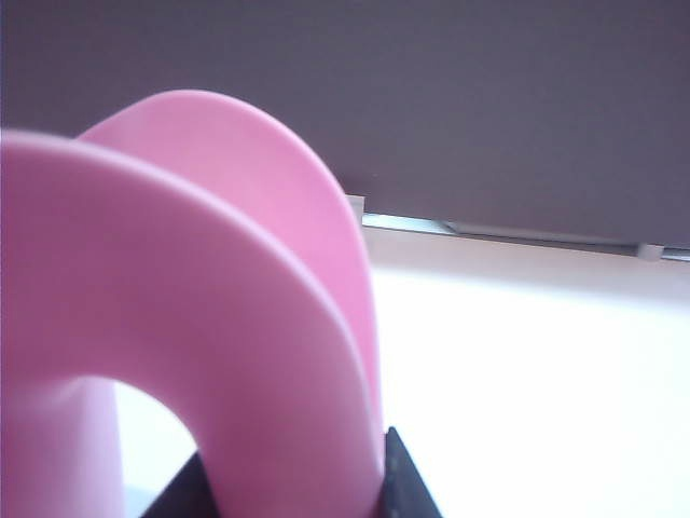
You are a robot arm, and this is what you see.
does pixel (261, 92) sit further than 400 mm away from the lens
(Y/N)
Y.
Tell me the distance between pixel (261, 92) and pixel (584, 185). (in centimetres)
About 35.5 cm.
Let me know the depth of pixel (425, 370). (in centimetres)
About 36.8 cm.
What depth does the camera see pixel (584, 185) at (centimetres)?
Roughly 52.1 cm.
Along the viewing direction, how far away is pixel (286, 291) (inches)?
It's roughly 3.3 in from the lens.
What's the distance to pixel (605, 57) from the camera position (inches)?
17.9 in or so.
